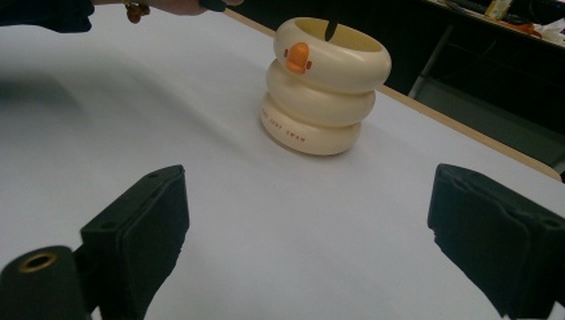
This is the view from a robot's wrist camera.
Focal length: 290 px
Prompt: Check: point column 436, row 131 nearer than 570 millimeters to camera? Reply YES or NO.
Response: YES.

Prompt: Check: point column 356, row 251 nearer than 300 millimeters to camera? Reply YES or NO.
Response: YES.

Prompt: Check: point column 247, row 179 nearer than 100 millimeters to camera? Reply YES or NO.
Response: NO.

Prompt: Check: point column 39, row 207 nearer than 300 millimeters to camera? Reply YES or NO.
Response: YES.

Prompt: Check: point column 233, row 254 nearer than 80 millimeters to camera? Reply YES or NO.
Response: NO.

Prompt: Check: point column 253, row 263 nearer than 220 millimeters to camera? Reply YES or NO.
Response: YES.

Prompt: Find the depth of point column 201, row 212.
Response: About 193 millimeters.

